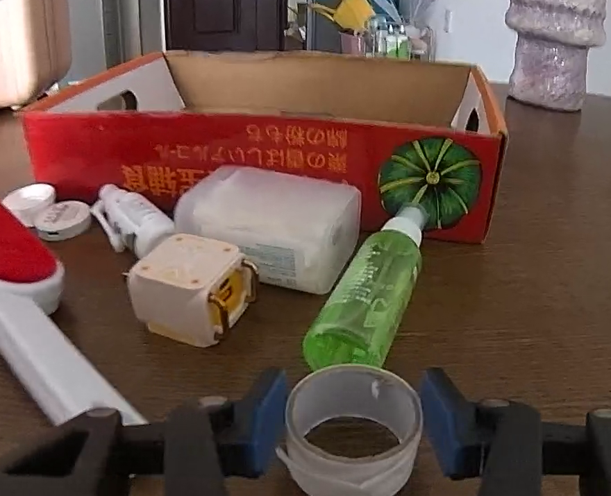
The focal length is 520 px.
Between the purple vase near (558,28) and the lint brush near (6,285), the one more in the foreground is the lint brush.
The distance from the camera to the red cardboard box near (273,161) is 0.305 m.
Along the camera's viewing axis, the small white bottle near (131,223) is 0.281 m out.
